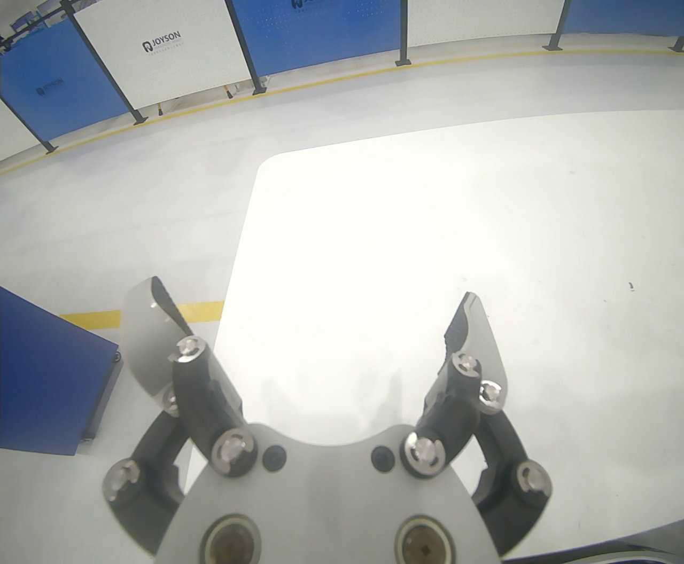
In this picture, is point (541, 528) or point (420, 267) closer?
point (541, 528)

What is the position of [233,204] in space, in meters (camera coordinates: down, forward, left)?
(-0.504, 1.653, 0.645)

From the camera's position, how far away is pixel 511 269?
297 mm

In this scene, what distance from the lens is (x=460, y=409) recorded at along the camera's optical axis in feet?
0.238

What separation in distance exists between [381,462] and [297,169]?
511mm

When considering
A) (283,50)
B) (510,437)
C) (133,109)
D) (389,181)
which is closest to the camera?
(510,437)

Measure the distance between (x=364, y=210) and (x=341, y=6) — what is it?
9.780 feet

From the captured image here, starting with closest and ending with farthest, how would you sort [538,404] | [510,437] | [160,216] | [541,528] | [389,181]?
[510,437], [541,528], [538,404], [389,181], [160,216]

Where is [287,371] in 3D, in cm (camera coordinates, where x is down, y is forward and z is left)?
(9.6, 27.3, 4.8)

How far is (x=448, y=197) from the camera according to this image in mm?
383

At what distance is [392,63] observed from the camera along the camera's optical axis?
2597 mm

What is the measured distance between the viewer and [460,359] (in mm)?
84

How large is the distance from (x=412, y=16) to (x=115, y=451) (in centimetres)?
370.6

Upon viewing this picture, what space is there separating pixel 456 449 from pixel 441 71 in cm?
320.4

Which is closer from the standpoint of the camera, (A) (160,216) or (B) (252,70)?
(A) (160,216)

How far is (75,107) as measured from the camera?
2.908 m

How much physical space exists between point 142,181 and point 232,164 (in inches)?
32.62

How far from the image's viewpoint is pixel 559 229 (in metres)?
0.318

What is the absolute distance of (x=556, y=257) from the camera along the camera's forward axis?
29.6cm

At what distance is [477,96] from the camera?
194.5cm

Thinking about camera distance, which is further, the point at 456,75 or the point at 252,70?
the point at 252,70

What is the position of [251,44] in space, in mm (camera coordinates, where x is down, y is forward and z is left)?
(-2422, 2470, 822)

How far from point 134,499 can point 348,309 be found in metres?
0.254
